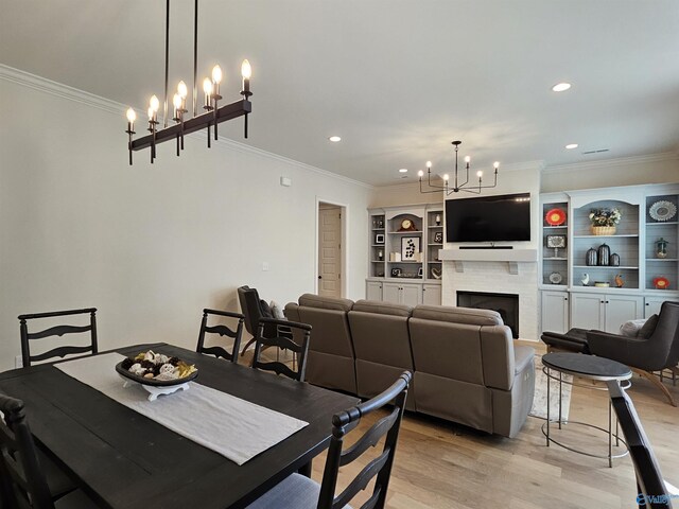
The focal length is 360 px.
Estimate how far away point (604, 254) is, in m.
5.504
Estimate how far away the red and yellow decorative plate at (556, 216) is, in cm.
586.7
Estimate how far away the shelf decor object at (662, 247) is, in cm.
516.0
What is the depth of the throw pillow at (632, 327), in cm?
360.0
